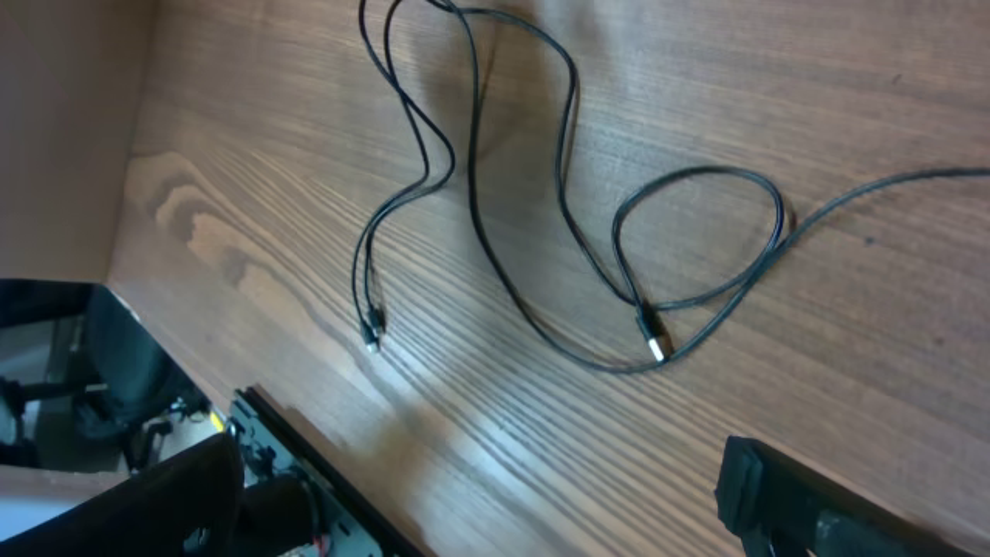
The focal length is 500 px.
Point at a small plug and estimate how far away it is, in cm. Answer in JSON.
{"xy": [647, 319], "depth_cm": 29.5}
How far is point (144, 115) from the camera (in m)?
0.68
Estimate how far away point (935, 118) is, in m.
0.23
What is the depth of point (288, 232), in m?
0.50
